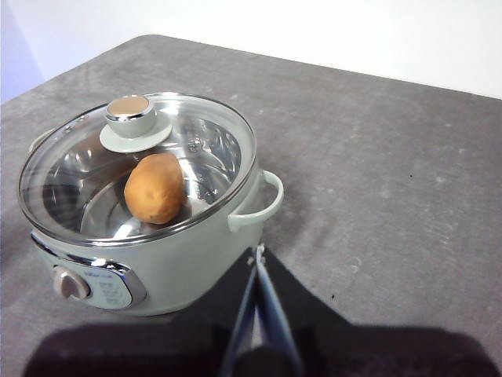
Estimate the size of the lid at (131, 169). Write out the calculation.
Real size ~ 23.2 cm
Edge pixels: (20, 198), (254, 139)
Apparent size = sqrt((254 - 20)**2 + (198 - 139)**2) = 241 px
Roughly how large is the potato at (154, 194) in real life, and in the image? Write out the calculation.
Real size ~ 8.1 cm
Edge pixels: (149, 155), (158, 223)
Apparent size = sqrt((158 - 149)**2 + (223 - 155)**2) = 69 px
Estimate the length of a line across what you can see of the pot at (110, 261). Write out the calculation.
Real size ~ 22.3 cm
Edge pixels: (41, 256), (255, 149)
Apparent size = sqrt((255 - 41)**2 + (256 - 149)**2) = 239 px
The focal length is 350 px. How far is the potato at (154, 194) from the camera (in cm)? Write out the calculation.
Depth = focal length * real size / apparent size = 350 * 8.1 / 69 = 41.1 cm
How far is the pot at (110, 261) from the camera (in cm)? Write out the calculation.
Depth = focal length * real size / apparent size = 350 * 22.3 / 239 = 32.7 cm
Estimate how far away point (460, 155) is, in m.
0.550
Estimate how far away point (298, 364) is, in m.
0.070
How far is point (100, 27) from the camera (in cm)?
106.4
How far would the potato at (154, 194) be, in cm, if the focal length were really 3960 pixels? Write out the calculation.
Depth = focal length * real size / apparent size = 3960 * 8.1 / 69 = 464.9 cm
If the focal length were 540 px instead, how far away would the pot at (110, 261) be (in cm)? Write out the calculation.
Depth = focal length * real size / apparent size = 540 * 22.3 / 239 = 50.4 cm
